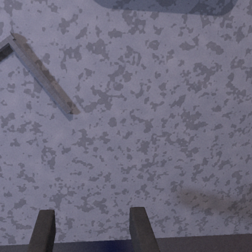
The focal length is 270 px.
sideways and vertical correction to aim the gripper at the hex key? Left: 3.0 centimetres; up: 6.3 centimetres
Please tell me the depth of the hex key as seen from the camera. Around 13.1 centimetres
